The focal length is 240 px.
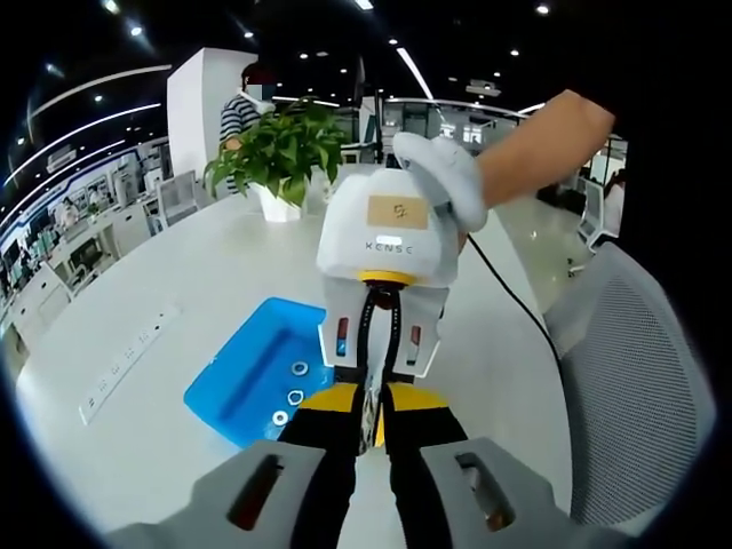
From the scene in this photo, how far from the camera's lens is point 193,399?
15.7cm

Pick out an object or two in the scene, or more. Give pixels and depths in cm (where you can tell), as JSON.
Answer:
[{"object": "blue container", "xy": [247, 383], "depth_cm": 22.4}, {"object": "tweezers", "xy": [370, 414]}]

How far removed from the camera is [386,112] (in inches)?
197.33

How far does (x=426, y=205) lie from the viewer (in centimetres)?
9.8

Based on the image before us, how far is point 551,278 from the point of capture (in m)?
1.80

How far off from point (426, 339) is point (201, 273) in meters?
0.47

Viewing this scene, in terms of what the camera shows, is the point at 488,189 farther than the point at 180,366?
No

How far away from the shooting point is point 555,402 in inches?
7.44

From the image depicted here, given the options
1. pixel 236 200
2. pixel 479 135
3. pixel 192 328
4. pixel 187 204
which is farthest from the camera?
pixel 479 135

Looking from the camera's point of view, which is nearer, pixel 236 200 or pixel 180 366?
pixel 180 366

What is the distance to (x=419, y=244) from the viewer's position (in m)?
0.09

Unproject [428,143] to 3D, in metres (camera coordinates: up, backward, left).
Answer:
(0.061, -0.098, -0.026)

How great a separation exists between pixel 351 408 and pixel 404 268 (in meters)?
0.06

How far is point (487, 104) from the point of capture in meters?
4.30

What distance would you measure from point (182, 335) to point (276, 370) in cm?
18.1

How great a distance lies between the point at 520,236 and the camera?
2.58m

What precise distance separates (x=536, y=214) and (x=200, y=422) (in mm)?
4630

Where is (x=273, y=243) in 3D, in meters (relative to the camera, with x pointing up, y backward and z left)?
(0.076, -0.529, 0.227)
